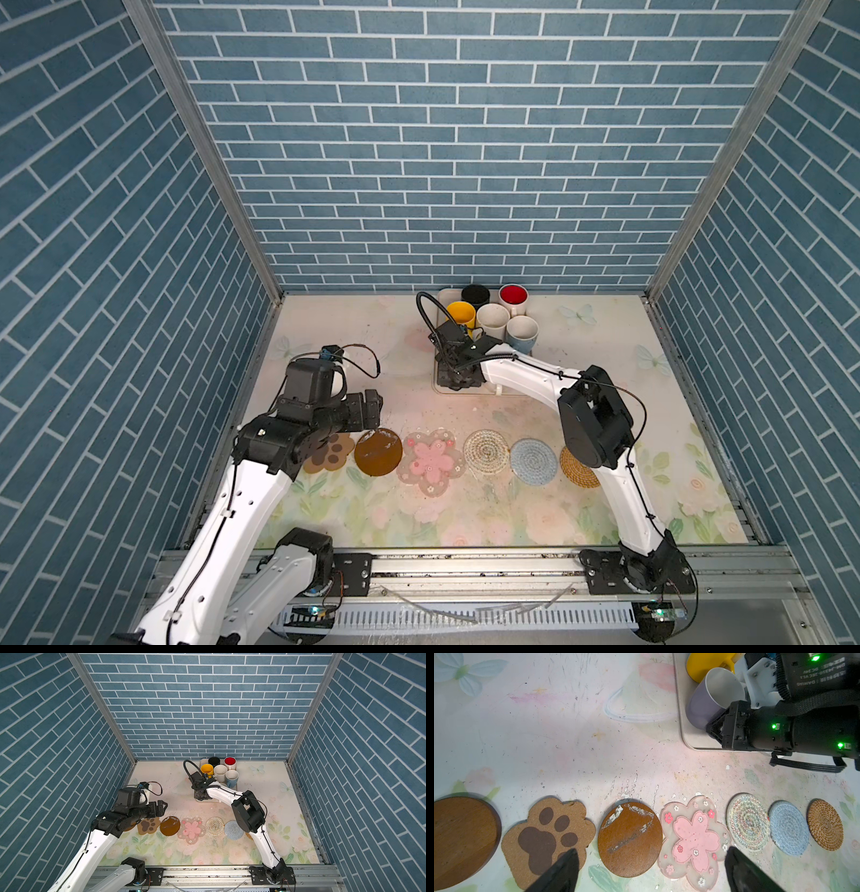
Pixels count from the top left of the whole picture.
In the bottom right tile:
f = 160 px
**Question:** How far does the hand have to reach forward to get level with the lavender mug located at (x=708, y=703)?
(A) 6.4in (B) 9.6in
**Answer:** B

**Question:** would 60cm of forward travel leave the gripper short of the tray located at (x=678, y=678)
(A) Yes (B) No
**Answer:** B

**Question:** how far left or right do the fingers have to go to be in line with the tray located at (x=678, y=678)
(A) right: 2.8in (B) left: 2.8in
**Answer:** A

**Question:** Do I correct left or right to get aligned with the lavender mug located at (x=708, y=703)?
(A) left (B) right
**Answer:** B

